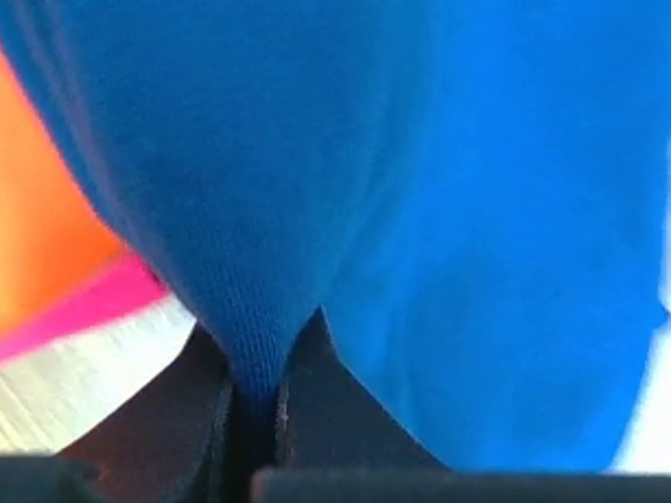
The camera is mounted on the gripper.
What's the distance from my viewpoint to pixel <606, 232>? 28.0 cm
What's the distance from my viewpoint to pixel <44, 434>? 29.2 cm
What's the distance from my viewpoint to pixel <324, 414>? 9.2 cm
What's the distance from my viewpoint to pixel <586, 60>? 26.1 cm
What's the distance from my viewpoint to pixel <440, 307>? 27.0 cm
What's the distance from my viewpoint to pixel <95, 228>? 20.9 cm
